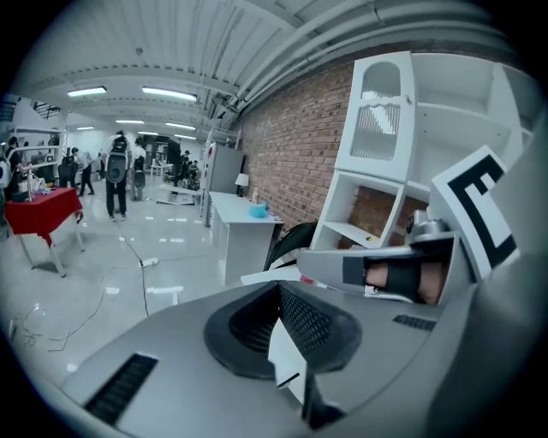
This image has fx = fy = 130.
Prompt: I'd like the distance from the camera to the spot at 190,154. Measure in m.
Response: Approximately 3.56m.

Prompt: I'd like the distance from the camera to the spot at 247,249. Measure in m.
Response: Approximately 1.22m.

Prompt: I'd like the distance from the camera to the spot at 315,221. Measure in m.
Response: Approximately 1.02m.

